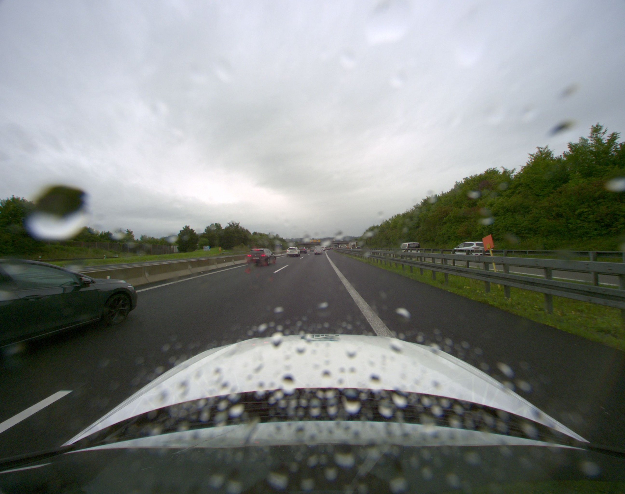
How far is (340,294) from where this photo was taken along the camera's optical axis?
24.5ft

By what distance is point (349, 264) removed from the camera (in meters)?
20.5

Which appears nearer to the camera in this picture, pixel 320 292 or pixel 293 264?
pixel 320 292

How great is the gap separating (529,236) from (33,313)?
34888mm

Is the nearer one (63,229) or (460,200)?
(460,200)

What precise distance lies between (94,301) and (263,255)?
1485 cm

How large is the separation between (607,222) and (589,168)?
11.1m

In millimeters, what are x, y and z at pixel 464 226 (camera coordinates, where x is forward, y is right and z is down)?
(35294, 22246, -2793)

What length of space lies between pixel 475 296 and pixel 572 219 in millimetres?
22263

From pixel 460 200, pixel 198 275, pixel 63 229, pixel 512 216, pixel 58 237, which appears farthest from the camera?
pixel 63 229

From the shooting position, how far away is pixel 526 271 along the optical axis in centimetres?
1155

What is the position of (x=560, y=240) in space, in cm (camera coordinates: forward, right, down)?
(2055, 2141, -41)

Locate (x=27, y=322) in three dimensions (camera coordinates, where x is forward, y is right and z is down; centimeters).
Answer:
(333, -413, 108)

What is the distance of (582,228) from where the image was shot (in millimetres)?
19624

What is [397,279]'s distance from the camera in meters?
10.5

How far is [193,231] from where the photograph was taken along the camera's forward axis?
66.2 metres

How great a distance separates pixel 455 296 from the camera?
6.89 m

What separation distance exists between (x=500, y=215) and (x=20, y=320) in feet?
125

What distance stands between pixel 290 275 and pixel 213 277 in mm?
4048

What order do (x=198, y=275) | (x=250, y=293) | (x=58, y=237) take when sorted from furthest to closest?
(x=58, y=237) → (x=198, y=275) → (x=250, y=293)

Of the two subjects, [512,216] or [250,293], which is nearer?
[250,293]

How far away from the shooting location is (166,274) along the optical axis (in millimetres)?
11802

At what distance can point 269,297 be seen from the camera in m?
7.29
